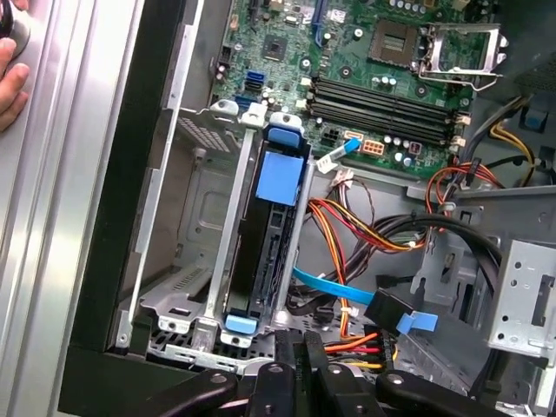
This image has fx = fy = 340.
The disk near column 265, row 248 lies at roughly 0.193 m from the camera.
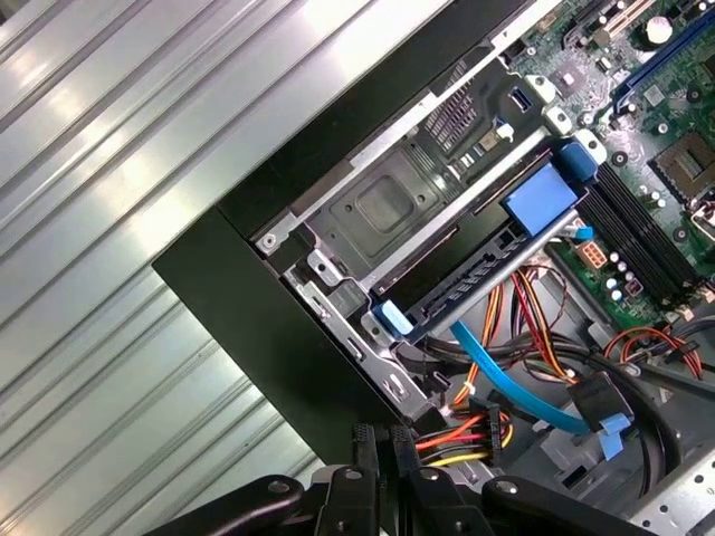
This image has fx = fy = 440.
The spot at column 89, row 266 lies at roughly 0.348 m from the camera.
